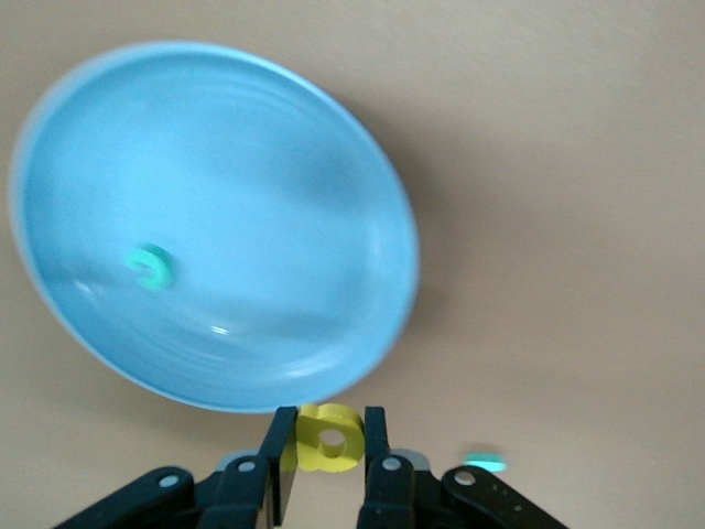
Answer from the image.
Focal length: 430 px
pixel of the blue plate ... (253, 165)
